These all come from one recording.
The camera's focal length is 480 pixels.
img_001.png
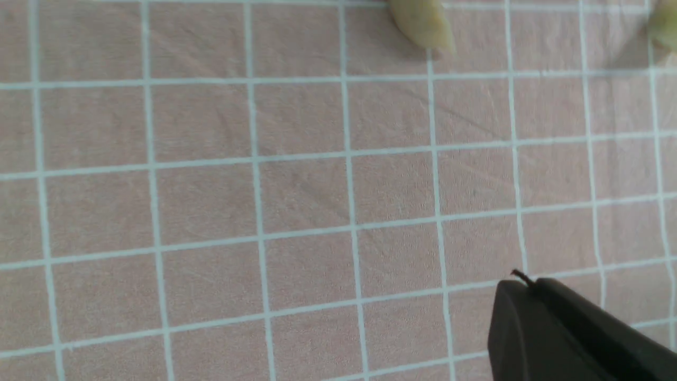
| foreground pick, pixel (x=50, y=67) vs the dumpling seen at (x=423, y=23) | pixel (x=50, y=67) |
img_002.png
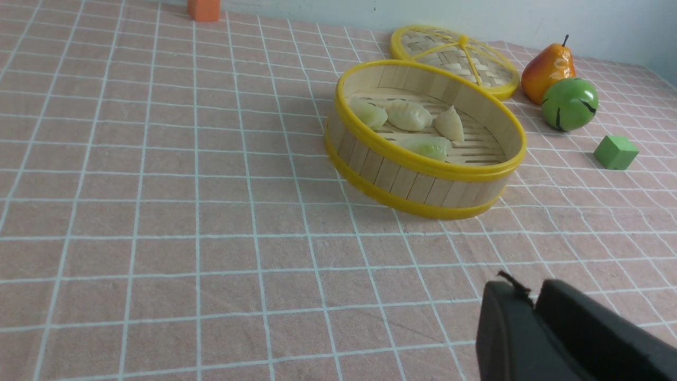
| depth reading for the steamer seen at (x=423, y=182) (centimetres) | 47.6 |
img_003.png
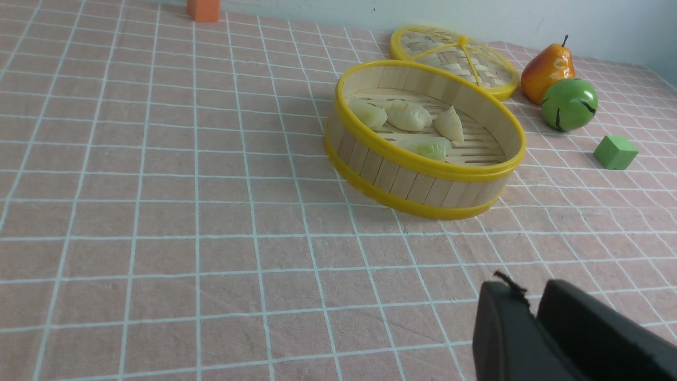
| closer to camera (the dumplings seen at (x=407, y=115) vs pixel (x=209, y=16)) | dumplings seen at (x=407, y=115) |
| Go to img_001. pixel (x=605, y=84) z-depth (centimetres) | 30.3 |
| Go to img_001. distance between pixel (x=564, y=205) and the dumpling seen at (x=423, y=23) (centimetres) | 13.7 |
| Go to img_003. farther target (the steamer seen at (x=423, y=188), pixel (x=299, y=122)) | pixel (x=299, y=122) |
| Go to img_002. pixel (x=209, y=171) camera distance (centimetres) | 48.0 |
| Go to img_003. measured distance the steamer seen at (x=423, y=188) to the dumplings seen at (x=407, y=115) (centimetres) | 11.8 |
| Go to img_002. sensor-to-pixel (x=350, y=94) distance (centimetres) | 59.1 |
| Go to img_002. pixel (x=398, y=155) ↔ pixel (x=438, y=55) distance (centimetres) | 37.6 |
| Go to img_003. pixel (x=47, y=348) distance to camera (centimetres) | 30.9 |
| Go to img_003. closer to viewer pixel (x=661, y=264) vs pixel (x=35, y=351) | pixel (x=35, y=351) |
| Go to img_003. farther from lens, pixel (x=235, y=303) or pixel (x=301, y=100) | pixel (x=301, y=100) |
